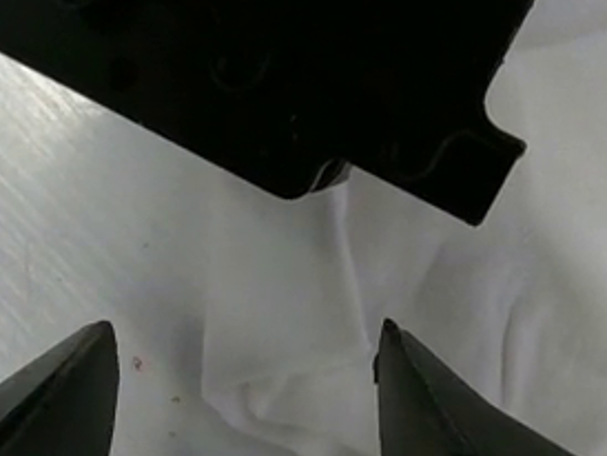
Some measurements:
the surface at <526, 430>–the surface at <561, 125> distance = 13 cm
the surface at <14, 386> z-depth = 11 cm
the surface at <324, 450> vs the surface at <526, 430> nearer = the surface at <526, 430>
